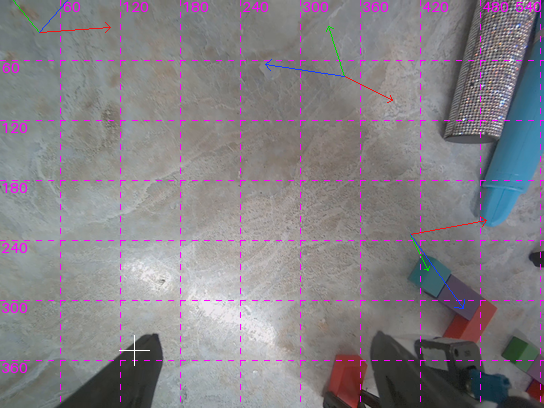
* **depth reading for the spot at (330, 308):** 21.9 cm.
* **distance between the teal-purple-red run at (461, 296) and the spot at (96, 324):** 33.8 cm.
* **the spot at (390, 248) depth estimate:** 22.7 cm.
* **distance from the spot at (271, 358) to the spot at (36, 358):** 17.9 cm.
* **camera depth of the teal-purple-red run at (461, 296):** 24.1 cm.
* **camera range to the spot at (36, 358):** 15.5 cm.
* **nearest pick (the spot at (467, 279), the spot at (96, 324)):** The spot at (96, 324).
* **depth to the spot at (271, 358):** 20.8 cm.
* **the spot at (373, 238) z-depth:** 22.1 cm.
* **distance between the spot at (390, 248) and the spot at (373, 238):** 2.4 cm.
